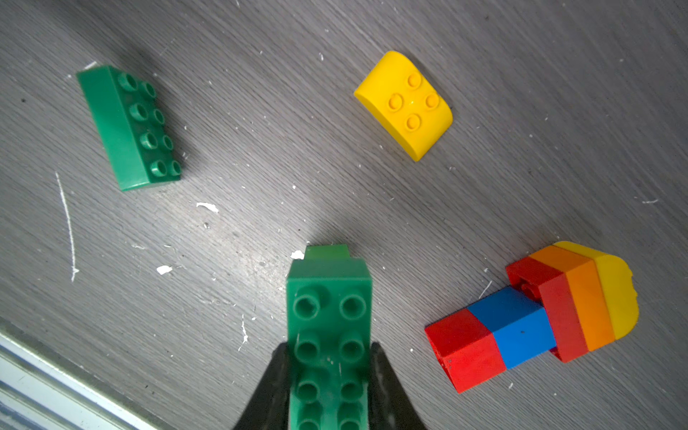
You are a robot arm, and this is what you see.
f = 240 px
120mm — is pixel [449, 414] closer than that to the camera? no
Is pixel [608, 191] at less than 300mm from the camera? yes
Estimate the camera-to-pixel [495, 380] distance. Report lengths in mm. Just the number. 207
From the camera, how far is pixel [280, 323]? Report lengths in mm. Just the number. 195
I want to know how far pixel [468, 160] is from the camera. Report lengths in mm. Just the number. 173
